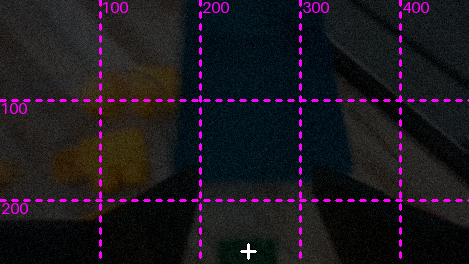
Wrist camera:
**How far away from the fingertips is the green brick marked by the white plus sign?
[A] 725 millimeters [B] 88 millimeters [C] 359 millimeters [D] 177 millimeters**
[D] 177 millimeters

